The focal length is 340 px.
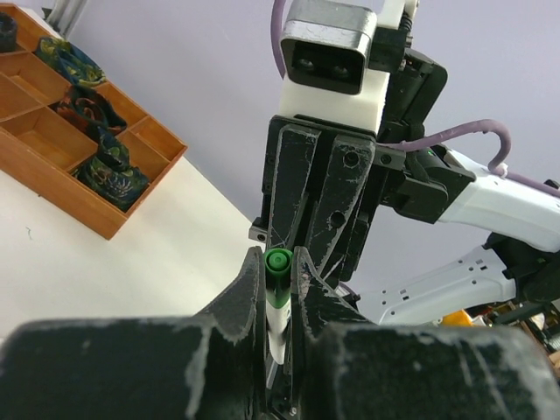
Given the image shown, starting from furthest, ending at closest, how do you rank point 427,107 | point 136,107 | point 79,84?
point 136,107, point 79,84, point 427,107

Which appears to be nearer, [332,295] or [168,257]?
[332,295]

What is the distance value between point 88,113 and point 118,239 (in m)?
0.196

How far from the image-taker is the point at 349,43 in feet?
0.493

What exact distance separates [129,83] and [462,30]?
67.7 cm

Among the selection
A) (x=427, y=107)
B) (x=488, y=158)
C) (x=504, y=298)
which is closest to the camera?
(x=427, y=107)

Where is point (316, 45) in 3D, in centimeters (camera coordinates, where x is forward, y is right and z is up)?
(15.5, 1.4, 7.5)

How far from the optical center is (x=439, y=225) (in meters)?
0.750

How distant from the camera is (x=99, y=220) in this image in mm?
427

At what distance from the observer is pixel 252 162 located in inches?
30.00

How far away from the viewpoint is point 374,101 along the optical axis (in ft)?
0.594

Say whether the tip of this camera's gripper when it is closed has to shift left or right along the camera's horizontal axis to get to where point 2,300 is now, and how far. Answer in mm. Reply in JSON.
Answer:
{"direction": "left", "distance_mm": 263}

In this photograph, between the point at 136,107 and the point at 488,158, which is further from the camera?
the point at 488,158

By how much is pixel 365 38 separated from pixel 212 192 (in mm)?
583

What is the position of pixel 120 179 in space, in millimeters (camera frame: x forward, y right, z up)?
(440, -214, 38)

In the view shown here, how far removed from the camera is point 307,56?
0.164 meters

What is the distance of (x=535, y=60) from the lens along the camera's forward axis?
60.7cm

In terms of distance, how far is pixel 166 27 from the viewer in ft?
2.251

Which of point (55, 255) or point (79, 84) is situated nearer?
point (55, 255)

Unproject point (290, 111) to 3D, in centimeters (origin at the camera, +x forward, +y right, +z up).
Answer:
(19.6, 0.3, 5.6)

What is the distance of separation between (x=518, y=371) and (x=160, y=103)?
81.5 centimetres

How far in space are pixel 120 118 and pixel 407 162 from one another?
1.419 feet

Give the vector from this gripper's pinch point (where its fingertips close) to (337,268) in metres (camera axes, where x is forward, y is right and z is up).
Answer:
(0.066, 0.035, -0.018)

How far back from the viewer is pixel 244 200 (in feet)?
2.627

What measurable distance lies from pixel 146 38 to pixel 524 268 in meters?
0.775

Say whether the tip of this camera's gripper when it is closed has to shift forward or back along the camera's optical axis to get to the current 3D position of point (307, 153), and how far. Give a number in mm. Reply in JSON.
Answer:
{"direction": "forward", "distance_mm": 31}

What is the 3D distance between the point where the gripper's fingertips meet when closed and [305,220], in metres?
0.045
